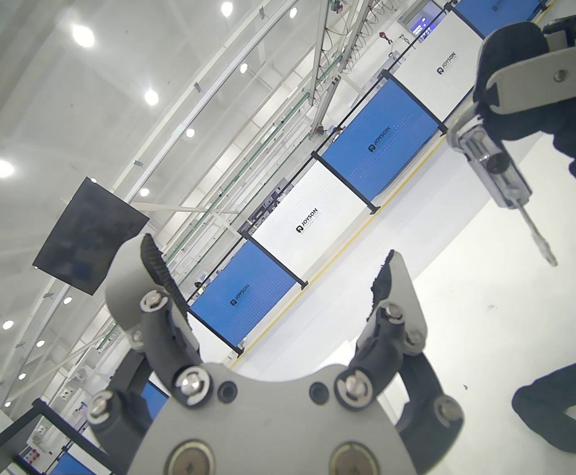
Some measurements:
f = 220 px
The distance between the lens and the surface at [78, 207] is 249cm.
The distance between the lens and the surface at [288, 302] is 313cm.
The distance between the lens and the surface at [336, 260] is 283cm.
